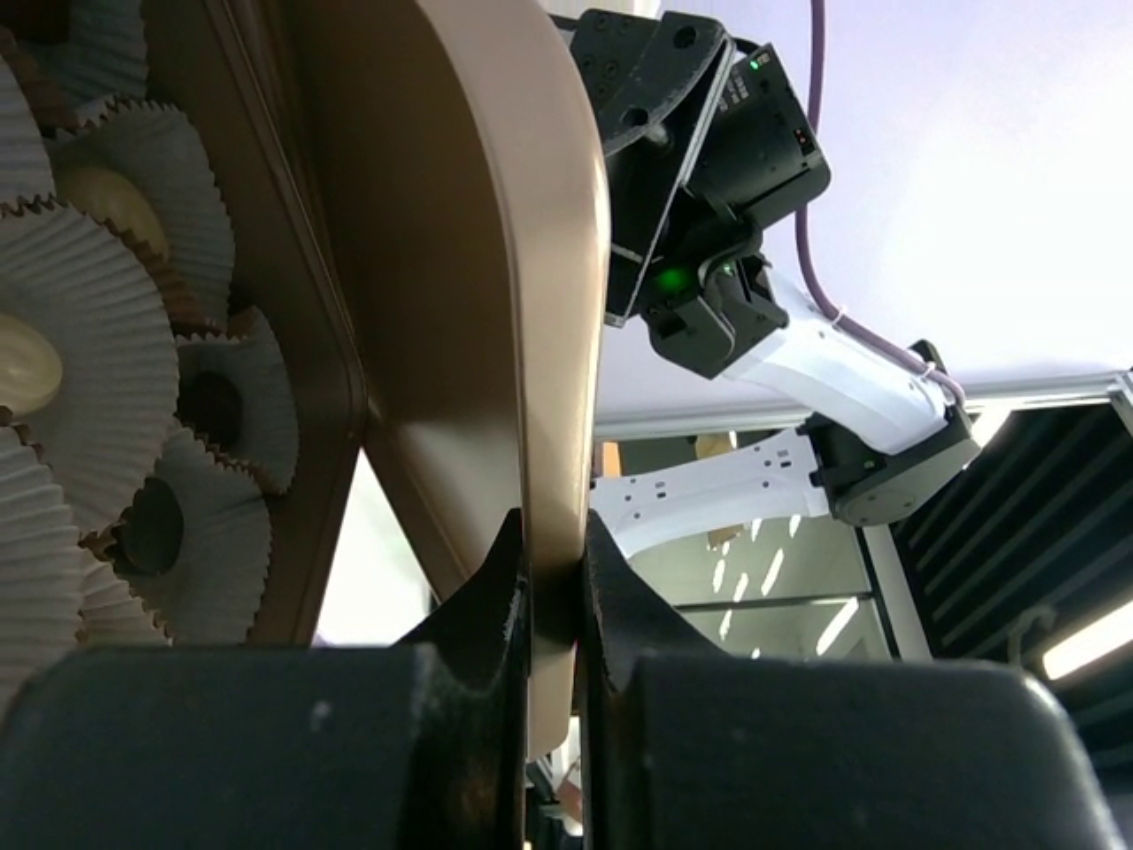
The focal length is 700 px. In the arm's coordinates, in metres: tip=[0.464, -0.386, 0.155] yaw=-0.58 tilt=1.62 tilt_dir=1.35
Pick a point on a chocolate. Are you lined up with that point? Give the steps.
Chocolate: pixel (209, 406)
Spot straight below the gripper: (69, 567)
Error right in the picture ≈ 0.009 m
Error up in the picture ≈ 0.101 m
Picture right, in the arm's axes = (cos(yaw), sin(yaw)) = (cos(-0.58), sin(-0.58)) = (0.836, -0.548)
Picture up, in the arm's axes = (-sin(yaw), cos(yaw)) = (0.548, 0.836)
Move = error right · picture right + error up · picture up = 0.009 · (0.836, -0.548) + 0.101 · (0.548, 0.836) = (0.063, 0.080) m
Goal = tip + move = (0.464, -0.386) + (0.063, 0.080) = (0.527, -0.306) m
Distance to move = √(0.063² + 0.080²) = 0.102 m
Lined up (within 0.02 m)? 0.102 ≥ 0.02, so no
